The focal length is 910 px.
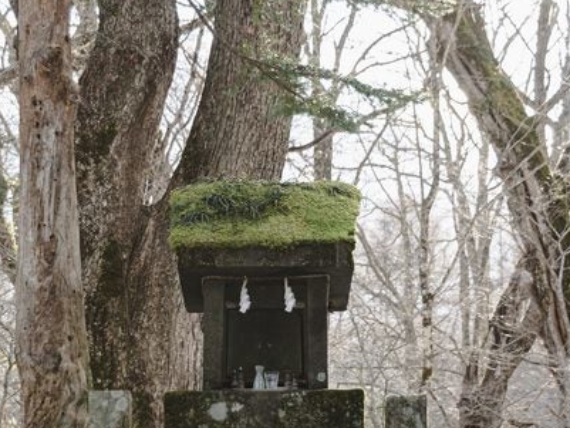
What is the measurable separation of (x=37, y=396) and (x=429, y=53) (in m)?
7.70

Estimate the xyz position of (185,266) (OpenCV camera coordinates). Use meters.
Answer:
(-0.62, 0.33, 5.60)

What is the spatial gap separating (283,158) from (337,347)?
1139 cm

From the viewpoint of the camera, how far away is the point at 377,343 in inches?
629

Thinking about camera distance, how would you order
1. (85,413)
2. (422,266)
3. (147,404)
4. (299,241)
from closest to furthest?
1. (299,241)
2. (85,413)
3. (147,404)
4. (422,266)

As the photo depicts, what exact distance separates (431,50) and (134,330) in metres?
5.93

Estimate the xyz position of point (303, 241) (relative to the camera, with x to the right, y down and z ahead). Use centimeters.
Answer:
(11, 16, 551)

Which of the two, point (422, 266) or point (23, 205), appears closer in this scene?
point (23, 205)

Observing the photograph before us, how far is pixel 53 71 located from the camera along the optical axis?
6962mm

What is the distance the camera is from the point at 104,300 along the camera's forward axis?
27.5 ft

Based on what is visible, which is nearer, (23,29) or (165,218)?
(23,29)

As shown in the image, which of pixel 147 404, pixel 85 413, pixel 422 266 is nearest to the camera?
pixel 85 413

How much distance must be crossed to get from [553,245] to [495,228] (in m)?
1.69

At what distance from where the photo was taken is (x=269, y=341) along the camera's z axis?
5.80 m

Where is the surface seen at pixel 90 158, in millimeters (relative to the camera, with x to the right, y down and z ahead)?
(-1897, -539, 8823)

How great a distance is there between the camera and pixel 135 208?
351 inches

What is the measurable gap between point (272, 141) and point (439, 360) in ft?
29.9

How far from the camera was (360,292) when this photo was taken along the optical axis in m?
21.5

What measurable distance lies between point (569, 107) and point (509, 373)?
4.38 metres

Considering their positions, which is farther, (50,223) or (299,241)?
(50,223)

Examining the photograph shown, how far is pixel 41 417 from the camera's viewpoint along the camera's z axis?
641 centimetres

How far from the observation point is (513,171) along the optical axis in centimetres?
1127

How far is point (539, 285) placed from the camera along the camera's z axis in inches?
446
